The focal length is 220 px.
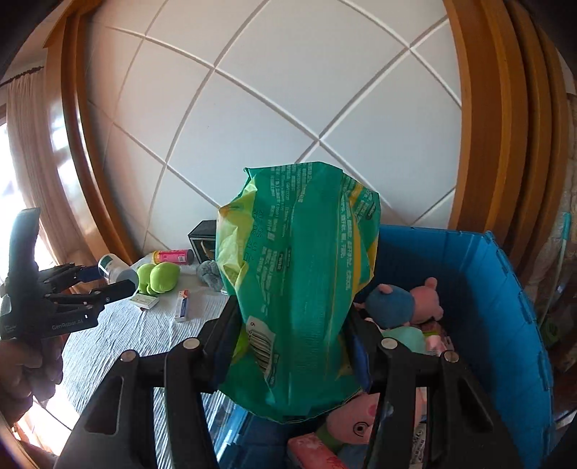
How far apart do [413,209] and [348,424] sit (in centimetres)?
66.0

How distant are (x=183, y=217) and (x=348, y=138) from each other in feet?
2.404

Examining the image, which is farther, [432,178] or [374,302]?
[432,178]

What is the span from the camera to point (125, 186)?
866 mm

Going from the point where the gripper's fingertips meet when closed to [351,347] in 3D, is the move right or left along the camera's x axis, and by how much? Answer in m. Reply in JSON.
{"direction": "right", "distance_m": 0.026}

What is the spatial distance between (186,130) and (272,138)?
0.327 meters

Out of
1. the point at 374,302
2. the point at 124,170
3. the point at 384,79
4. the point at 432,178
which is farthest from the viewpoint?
the point at 124,170

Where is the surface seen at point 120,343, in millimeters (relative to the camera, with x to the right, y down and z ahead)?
(-605, 358, 567)

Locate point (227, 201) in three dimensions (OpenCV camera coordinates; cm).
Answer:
(-22.6, -16.2, 79.8)

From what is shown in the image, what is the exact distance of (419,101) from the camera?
458 mm

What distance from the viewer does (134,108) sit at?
0.626 metres

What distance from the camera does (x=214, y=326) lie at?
0.084 metres

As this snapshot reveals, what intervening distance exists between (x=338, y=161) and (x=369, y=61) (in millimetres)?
335

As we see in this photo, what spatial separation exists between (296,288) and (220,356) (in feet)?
0.138

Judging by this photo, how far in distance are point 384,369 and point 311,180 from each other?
9.4cm

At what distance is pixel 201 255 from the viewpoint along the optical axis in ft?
2.663

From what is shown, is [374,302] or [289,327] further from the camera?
[374,302]

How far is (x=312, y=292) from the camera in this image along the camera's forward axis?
9.1 centimetres

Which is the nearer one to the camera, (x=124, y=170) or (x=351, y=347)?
(x=351, y=347)

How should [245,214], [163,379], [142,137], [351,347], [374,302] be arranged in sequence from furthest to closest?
[142,137]
[374,302]
[245,214]
[351,347]
[163,379]

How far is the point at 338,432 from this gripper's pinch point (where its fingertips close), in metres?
0.243

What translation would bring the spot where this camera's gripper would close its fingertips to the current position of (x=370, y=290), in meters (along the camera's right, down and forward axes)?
(0.199, 0.077, 0.382)

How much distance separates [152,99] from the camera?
60.0 centimetres

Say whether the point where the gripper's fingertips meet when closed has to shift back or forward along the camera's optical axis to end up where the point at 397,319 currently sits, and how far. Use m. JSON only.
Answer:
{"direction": "forward", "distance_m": 0.263}

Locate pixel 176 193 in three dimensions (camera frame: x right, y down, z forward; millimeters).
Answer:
(-467, -214, 827)

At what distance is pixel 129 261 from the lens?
1020 mm

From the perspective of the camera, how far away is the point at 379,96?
48.6 centimetres
